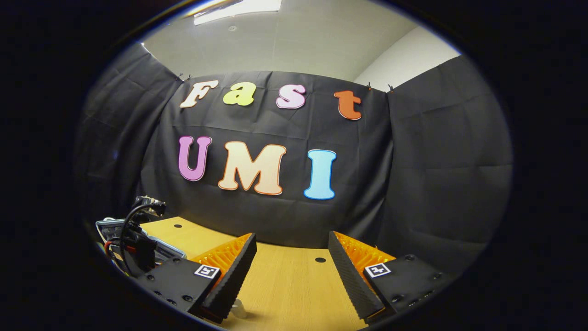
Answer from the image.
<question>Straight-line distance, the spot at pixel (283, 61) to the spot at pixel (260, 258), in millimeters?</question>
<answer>3419 millimeters</answer>
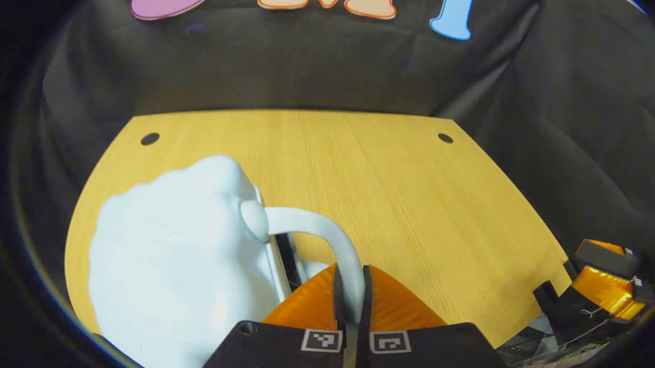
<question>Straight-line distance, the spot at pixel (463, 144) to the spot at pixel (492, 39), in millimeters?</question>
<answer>451 millimeters</answer>
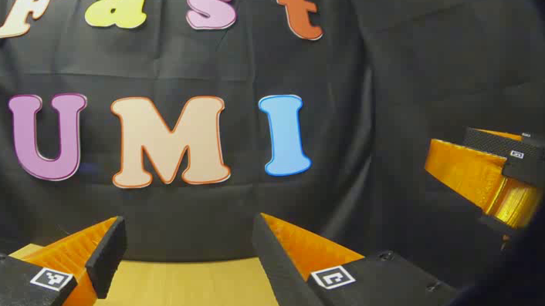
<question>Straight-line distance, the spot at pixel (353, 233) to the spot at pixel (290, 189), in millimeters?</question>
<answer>345 millimeters</answer>
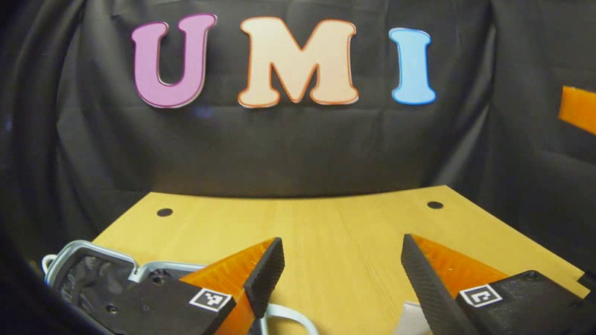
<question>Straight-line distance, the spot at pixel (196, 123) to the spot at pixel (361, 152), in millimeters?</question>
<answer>518 millimeters</answer>
